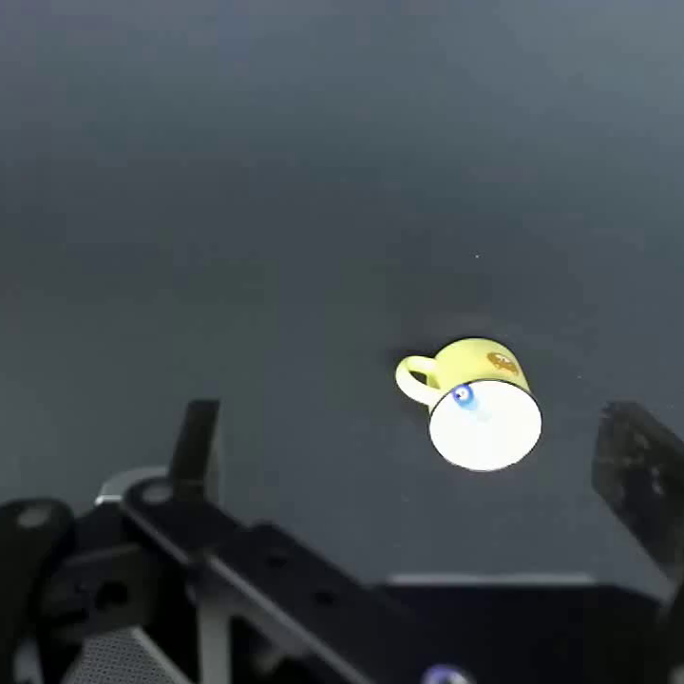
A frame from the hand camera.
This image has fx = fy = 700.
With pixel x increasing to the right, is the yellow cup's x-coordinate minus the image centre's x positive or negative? Positive
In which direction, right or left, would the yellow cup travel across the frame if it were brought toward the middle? Left
